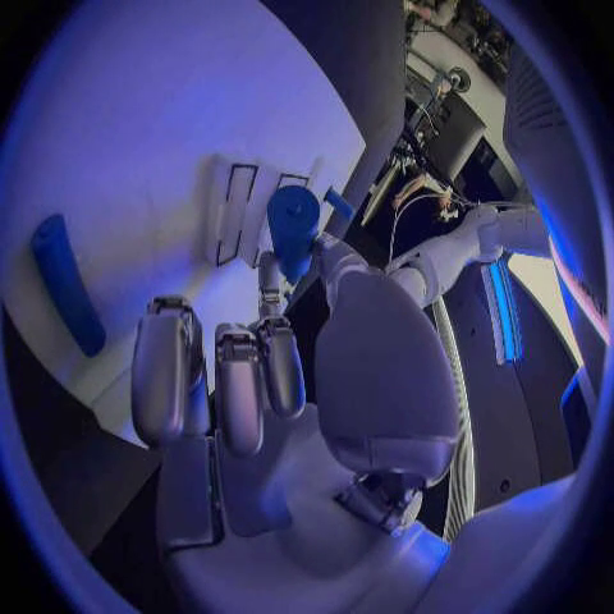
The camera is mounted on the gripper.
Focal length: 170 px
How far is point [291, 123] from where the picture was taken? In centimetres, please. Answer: 9.4 centimetres
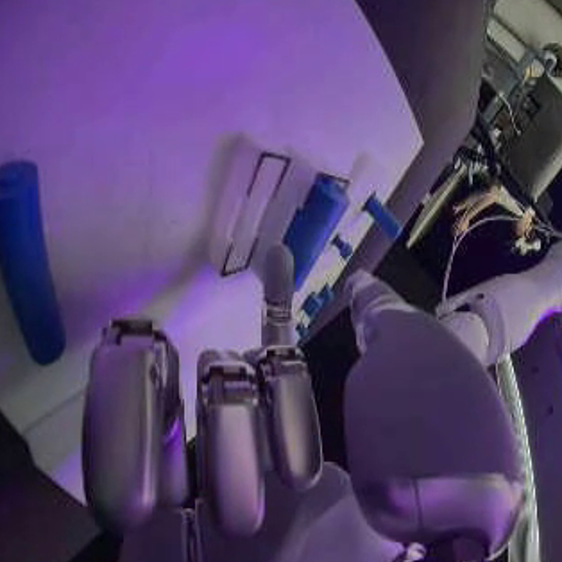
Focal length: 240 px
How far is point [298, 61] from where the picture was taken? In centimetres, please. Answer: 8.8 centimetres
